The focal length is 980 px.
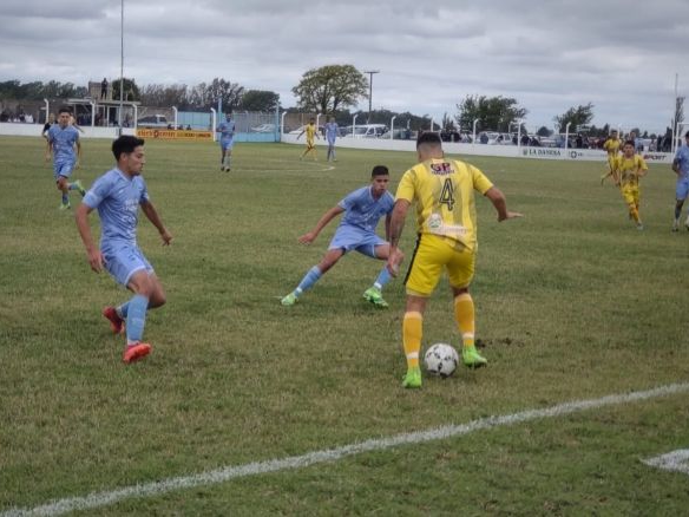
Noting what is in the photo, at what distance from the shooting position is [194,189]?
25861 mm

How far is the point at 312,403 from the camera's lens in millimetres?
7051

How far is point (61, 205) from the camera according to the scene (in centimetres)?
2037

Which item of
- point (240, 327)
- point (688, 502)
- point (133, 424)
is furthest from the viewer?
point (240, 327)

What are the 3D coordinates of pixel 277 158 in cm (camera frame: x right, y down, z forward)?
(-319, -476, 4657)

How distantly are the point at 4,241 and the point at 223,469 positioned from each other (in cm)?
1043

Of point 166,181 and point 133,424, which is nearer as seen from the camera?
point 133,424

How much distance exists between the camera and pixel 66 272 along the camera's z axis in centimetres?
1241

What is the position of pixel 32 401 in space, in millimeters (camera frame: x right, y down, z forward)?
(-2190, 1007, 6773)

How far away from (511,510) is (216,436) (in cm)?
199

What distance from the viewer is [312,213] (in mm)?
21145

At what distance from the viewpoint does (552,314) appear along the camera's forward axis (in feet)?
35.5

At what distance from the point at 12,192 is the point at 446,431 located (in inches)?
733

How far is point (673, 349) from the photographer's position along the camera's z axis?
9.25m

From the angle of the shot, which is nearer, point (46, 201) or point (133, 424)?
point (133, 424)

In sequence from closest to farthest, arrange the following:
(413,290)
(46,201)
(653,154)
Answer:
(413,290), (46,201), (653,154)

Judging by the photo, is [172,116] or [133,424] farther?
[172,116]

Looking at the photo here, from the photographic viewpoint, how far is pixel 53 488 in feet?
17.1

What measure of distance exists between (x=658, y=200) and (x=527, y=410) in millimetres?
24075

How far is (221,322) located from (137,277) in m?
1.61

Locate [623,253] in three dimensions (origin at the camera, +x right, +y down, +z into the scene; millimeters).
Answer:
(4639, -88, 16448)

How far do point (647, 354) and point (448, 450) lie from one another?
3629mm

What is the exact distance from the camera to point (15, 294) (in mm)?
10745
